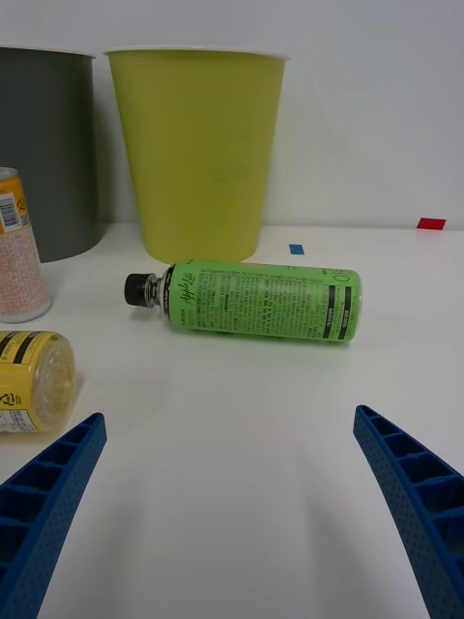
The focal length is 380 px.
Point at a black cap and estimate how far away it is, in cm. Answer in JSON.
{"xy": [137, 290], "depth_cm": 34.3}
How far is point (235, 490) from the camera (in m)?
0.218
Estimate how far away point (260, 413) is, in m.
0.270
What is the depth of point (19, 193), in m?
0.318
